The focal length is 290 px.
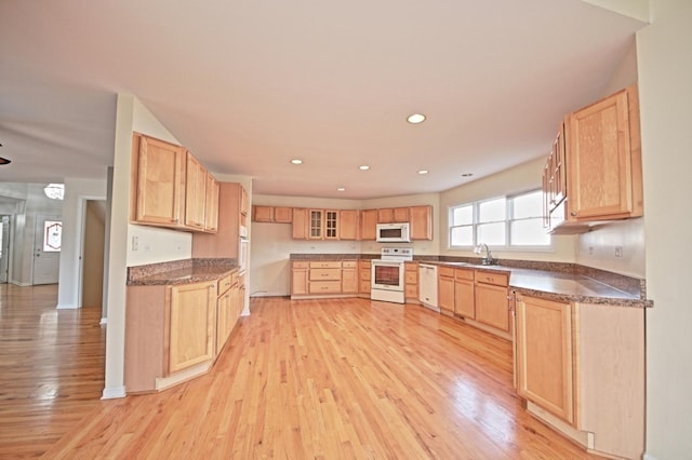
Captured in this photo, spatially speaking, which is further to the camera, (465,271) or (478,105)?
(465,271)

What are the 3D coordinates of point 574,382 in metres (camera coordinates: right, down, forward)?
(1.33, 0.89, 1.71)

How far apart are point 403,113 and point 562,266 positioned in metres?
2.70

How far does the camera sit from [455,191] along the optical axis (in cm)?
575

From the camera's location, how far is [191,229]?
3219mm

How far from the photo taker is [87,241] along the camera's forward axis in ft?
18.2

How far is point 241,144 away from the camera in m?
3.35

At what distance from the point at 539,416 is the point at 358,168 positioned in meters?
3.44

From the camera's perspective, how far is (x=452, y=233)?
231 inches

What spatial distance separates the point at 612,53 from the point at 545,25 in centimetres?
60

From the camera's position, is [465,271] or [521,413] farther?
[465,271]

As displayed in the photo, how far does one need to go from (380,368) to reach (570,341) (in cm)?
157

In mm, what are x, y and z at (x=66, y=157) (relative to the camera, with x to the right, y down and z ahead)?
(-3886, -1015, 4086)

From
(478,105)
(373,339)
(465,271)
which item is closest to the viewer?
(478,105)

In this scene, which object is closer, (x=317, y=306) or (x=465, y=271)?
(x=465, y=271)

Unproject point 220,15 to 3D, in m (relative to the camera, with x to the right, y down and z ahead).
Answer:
(-0.63, -1.08, 1.48)

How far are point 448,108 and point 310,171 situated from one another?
249 centimetres

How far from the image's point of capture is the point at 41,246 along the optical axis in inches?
317

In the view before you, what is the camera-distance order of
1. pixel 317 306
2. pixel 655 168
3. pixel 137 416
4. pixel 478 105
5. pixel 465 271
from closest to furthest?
pixel 655 168
pixel 137 416
pixel 478 105
pixel 465 271
pixel 317 306

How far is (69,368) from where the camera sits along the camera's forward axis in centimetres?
274

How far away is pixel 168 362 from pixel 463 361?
2690 mm

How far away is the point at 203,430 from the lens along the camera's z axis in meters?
1.83

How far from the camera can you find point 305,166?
14.0 ft
